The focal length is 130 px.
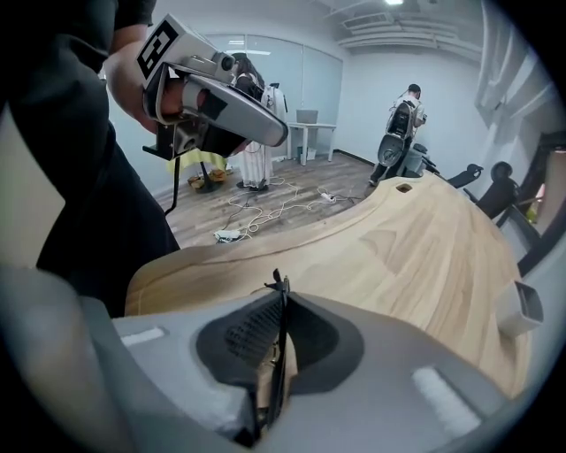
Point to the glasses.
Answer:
[283,326]

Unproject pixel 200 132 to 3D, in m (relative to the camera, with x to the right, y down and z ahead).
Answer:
(-0.102, -0.112, 0.128)

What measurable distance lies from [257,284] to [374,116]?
3611mm

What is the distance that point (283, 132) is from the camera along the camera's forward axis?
10.5 cm

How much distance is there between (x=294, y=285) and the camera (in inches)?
5.98

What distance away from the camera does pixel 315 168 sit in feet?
7.891

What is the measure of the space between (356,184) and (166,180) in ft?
10.828

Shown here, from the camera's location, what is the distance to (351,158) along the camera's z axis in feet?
9.969

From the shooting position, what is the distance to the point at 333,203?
163.9 cm

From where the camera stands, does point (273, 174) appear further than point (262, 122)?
Yes

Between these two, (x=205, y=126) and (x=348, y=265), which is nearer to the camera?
(x=205, y=126)

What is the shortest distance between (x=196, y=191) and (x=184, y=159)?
0.688 meters

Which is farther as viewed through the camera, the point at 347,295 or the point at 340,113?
the point at 340,113

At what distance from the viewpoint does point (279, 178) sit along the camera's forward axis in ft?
6.796

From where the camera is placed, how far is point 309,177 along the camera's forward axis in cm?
212.0

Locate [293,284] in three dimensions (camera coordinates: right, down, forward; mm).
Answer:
(12, 73, 153)

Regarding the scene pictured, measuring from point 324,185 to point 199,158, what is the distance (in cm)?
173.0

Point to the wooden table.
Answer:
[424,248]

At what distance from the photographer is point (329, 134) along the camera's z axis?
2684 millimetres
